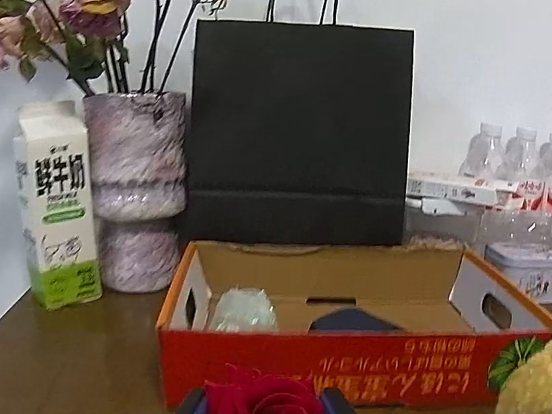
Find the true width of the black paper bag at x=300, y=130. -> About 25.2 cm.
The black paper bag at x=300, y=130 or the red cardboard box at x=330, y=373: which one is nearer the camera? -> The red cardboard box.
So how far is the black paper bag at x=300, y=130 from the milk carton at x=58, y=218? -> About 28.8 cm.
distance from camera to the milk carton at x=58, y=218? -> About 52.1 cm.
